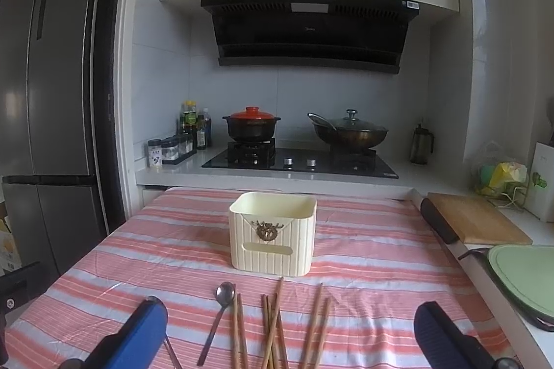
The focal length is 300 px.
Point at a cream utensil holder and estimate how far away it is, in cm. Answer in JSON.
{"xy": [270, 226], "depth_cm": 54.1}
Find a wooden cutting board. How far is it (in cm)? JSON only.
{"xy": [475, 220], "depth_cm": 67.1}
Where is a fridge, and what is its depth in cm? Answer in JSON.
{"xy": [42, 94], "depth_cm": 88.9}
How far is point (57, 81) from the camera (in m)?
0.86
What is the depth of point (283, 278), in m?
0.57
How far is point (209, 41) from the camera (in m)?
1.35
